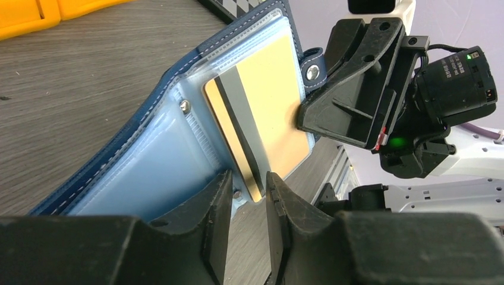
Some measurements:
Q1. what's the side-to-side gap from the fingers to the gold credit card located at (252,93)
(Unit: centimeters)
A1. Right 0.4 cm.

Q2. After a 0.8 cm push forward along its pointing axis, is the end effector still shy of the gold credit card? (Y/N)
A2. Y.

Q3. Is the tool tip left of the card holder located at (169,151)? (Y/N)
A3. N.

